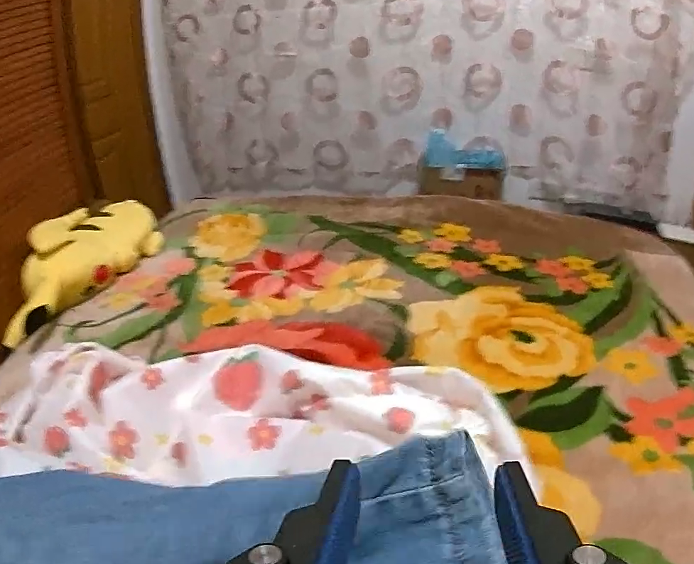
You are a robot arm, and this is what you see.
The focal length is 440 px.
Looking at this photo, what's the depth of point (284, 102) in m? 1.72 m
I'd like the distance from the camera to point (292, 153). (Unit: m) 1.83 m
Pick the nearer of point (418, 5) and point (118, 337). point (118, 337)
What's the depth to point (611, 73) in m? 1.27 m
More than 0.3 m between the camera and point (66, 423)? True or false? true
